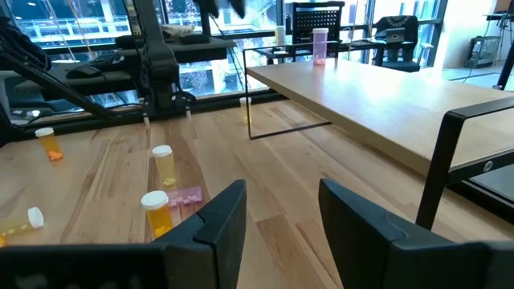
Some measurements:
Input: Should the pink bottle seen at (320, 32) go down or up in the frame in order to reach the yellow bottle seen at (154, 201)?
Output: Down
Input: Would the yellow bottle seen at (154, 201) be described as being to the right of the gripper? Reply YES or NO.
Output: NO
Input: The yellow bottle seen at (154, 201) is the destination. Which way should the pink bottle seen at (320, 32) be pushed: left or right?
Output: Left
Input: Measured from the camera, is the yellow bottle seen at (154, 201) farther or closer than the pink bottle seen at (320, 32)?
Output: Closer
